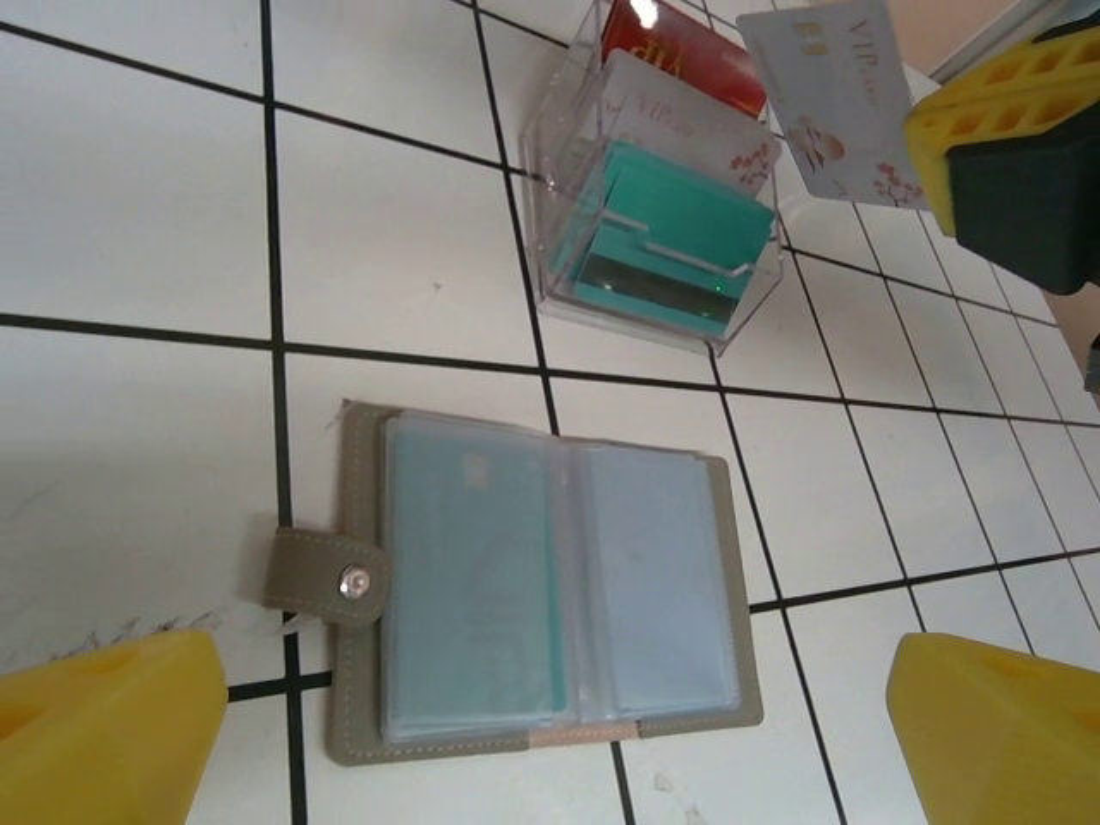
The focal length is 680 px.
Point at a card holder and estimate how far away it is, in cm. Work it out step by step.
Pixel: (525, 588)
Opposite edges: (493, 424), (522, 750)
Size in the image = √((522 - 493)² + (750 - 424)²) = 327 px
Physical size ≈ 10.2 cm
Depth = focal length · physical size / size in the image = 680 · 10.2 / 327 = 21.2 cm
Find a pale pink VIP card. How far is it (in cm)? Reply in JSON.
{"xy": [827, 61], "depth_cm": 21.5}
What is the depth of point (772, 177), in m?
0.316
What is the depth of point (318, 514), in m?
0.198
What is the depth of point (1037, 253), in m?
0.191
